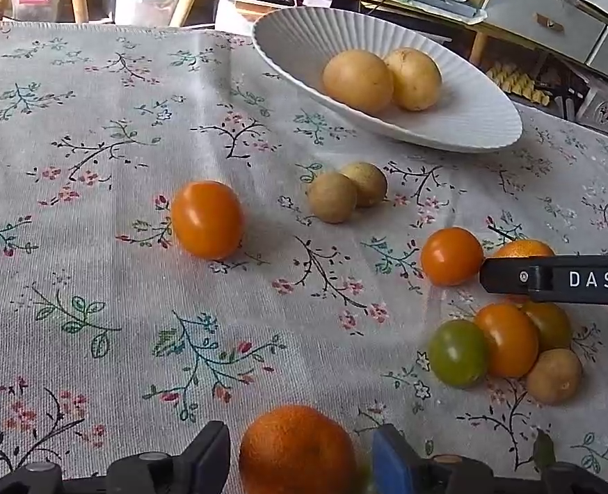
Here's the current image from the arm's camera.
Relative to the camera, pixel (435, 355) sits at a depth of 0.21 meters.
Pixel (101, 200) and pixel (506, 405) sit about 0.21 meters from each other.
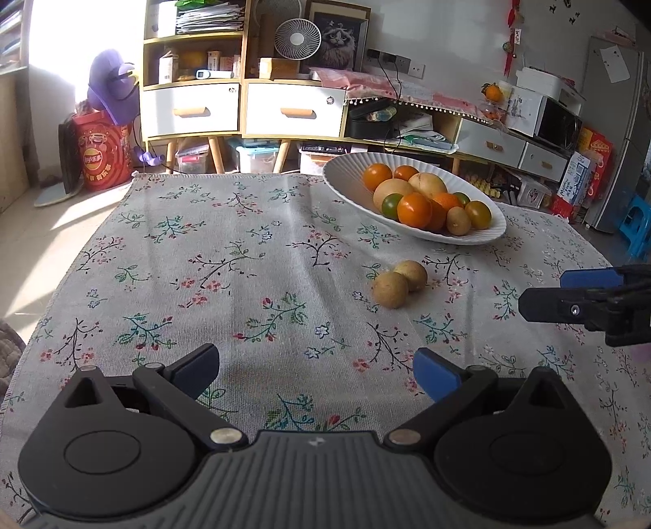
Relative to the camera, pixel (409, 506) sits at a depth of 0.04 meters.
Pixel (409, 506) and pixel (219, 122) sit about 1.15 meters from each other.
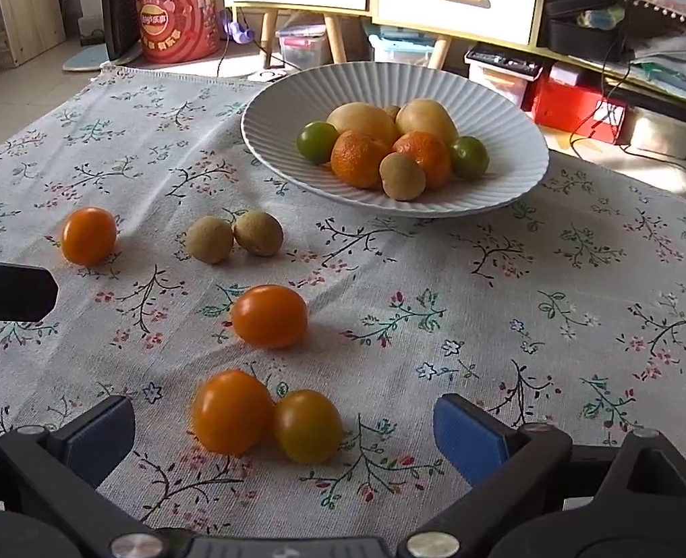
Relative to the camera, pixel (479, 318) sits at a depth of 0.25 meters.
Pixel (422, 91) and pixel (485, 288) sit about 0.20 meters from each other.
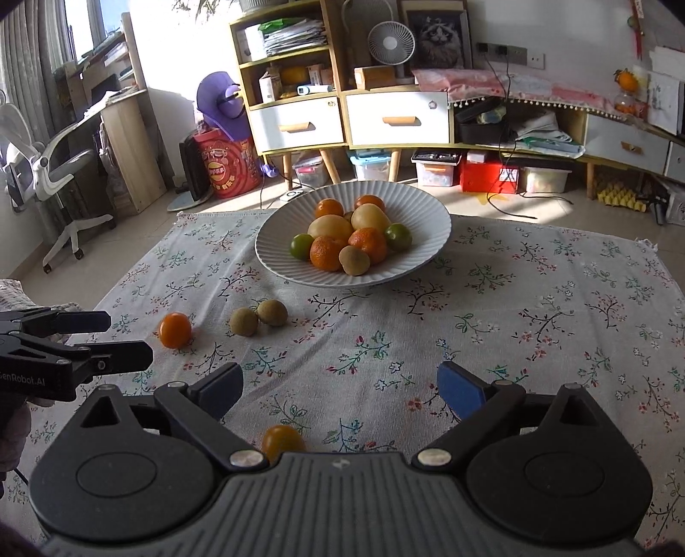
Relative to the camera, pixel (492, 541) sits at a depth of 0.03 meters.
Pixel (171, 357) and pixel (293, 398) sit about 0.13 meters from each other.
